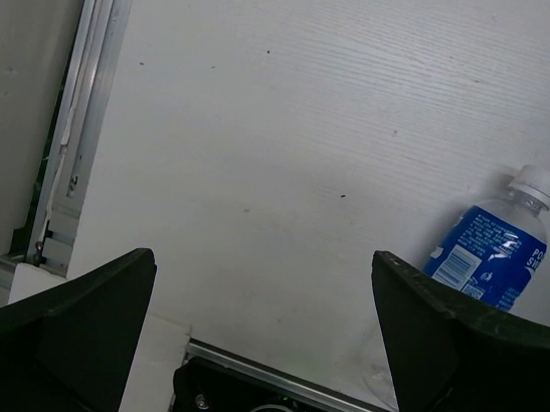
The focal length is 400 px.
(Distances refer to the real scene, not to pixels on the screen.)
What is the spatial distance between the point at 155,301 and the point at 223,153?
157 millimetres

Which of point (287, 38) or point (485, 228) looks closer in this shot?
point (485, 228)

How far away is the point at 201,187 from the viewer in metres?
0.359

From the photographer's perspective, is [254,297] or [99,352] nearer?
[99,352]

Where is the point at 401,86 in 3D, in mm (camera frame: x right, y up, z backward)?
(104, 98, -326)

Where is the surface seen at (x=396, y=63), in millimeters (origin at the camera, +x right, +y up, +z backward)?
(100, 117, -325)

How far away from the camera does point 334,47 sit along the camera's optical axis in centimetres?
33.1

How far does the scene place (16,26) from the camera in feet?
1.140

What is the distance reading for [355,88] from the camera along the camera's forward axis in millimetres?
331

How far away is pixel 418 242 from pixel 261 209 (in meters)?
0.138

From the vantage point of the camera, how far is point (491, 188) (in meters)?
0.324

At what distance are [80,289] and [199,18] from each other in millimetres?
307

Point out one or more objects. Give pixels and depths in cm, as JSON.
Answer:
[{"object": "blue-labelled bottle", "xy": [492, 262], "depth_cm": 27.0}]

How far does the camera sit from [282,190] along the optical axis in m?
0.348

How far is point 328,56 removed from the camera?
33.2 centimetres

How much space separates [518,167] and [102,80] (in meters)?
0.377

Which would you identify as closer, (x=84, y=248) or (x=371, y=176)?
(x=371, y=176)

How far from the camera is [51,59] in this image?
402 millimetres
